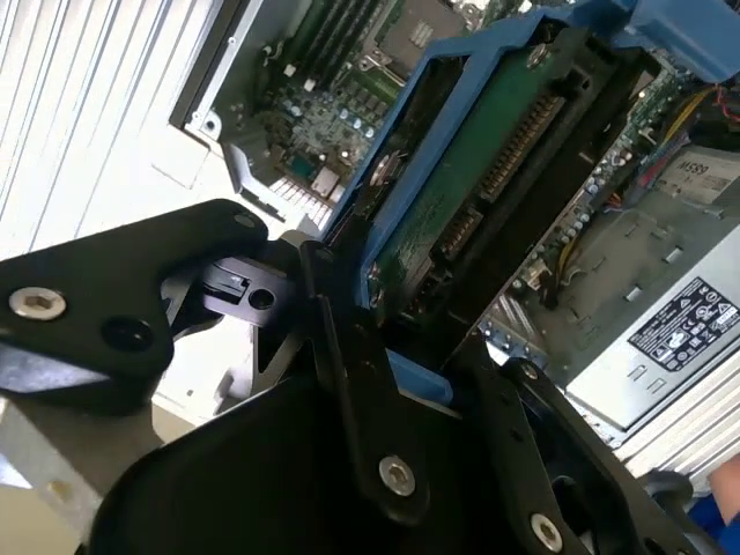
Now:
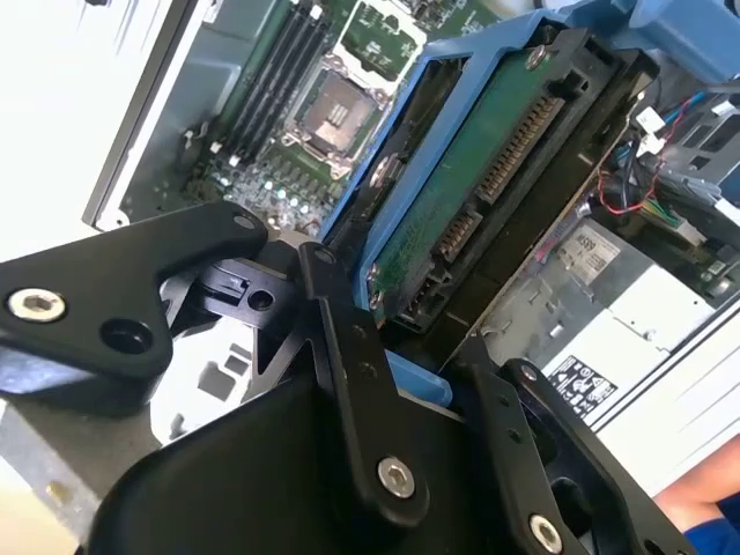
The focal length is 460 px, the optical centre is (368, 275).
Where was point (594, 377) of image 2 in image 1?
[721, 302]
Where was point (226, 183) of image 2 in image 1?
[296, 113]
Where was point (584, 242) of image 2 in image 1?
[691, 168]
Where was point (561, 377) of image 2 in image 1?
[683, 303]
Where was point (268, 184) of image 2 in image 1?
[343, 113]
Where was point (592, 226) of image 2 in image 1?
[699, 151]
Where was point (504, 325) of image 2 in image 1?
[596, 263]
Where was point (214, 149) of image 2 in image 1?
[288, 73]
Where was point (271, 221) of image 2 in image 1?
[343, 155]
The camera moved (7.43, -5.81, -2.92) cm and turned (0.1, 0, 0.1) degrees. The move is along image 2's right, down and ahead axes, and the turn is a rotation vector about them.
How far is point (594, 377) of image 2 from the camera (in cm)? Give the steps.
In image 1: (721, 302)
Lens distortion: small
Corrected for the turn = (721, 302) rotated by (-0.1, 0, -0.1) degrees = (721, 302)
Disparity in x = 721 - 594 = 127 px
Pixels from centre = 721 - 368 = 353 px
Depth = (focal length * move right - pixels from centre * move ahead) / disparity = (460 * 7.43 - 353 * (-2.92)) / 127 = (3417.8 - (-1030.76)) / 127 = 4448.56 / 127 = 35.0 cm
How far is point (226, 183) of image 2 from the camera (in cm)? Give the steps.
In image 1: (296, 113)
Lens distortion: small
Corrected for the turn = (296, 113) rotated by (-0.1, 0, -0.1) degrees = (296, 114)
Disparity in x = 296 - 226 = 70 px
Pixels from centre = 296 - 368 = -72 px
Depth = (focal length * move right - pixels from centre * move ahead) / disparity = (460 * 7.43 - (-72) * (-2.92)) / 70 = (3417.8 - 210.24) / 70 = 3207.56 / 70 = 45.8 cm
